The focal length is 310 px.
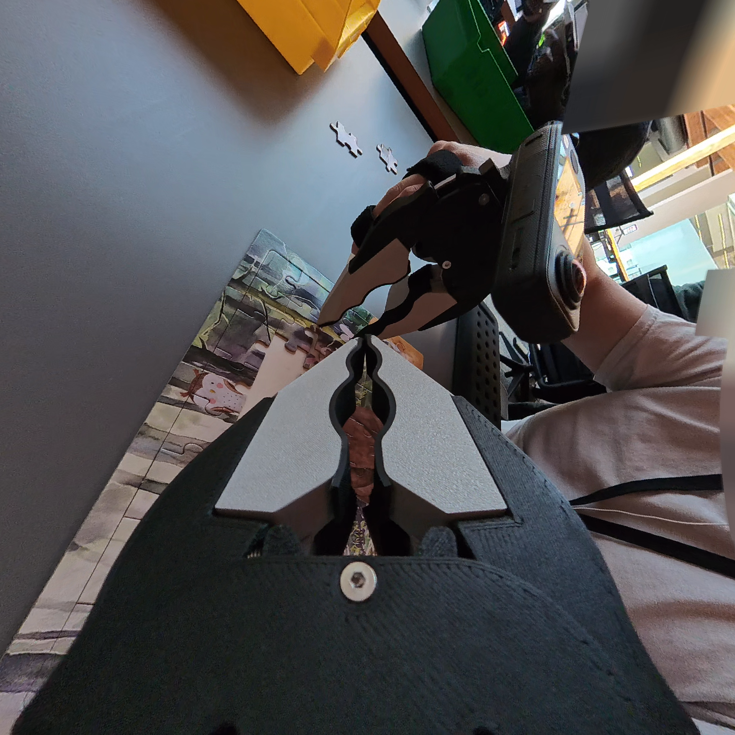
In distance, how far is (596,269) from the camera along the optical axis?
390 millimetres

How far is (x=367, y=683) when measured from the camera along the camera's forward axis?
0.133 feet

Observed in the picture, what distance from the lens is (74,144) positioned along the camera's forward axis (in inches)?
7.01

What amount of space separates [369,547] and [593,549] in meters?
0.215

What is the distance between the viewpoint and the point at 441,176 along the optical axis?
0.619ft

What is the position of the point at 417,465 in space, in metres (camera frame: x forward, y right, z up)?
(0.074, 0.012, -0.024)

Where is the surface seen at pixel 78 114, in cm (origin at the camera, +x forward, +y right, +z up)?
(18.3, -17.1, 15.0)

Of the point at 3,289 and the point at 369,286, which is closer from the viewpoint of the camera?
the point at 3,289

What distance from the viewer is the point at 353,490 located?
24.4 centimetres

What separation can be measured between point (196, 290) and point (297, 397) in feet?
0.500

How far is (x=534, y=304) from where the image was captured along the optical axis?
0.410 feet

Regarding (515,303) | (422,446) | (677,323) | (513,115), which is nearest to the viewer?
(422,446)

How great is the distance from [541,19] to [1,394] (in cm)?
109.9

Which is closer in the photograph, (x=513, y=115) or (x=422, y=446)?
(x=422, y=446)

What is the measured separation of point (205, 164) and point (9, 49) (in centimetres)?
10.0

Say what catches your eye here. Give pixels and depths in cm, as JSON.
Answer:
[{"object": "puzzle", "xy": [119, 497], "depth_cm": 15.0}, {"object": "yellow bin", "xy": [310, 28], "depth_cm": 30.8}, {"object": "green bin", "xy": [473, 71], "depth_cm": 58.9}, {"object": "table", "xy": [139, 179], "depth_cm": 19.8}]

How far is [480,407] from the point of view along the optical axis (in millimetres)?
384

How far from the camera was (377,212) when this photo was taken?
0.692ft
